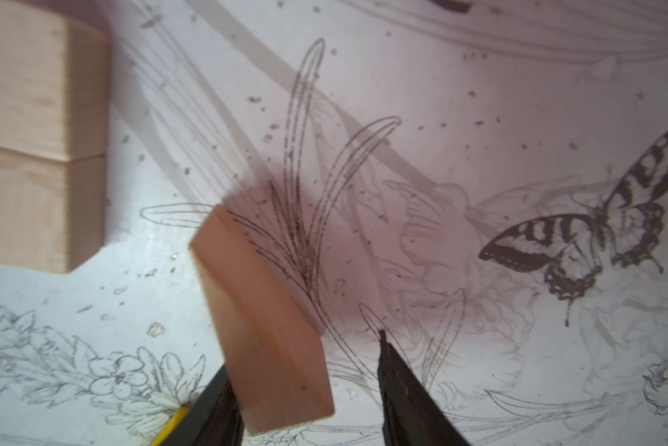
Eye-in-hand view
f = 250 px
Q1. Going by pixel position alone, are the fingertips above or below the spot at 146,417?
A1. Above.

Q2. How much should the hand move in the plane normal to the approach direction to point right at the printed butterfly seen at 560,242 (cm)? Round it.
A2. 10 cm right, then 3 cm up.

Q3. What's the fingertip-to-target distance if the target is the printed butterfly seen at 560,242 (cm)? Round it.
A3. About 11 cm.

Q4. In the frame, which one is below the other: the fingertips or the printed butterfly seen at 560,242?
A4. The fingertips.

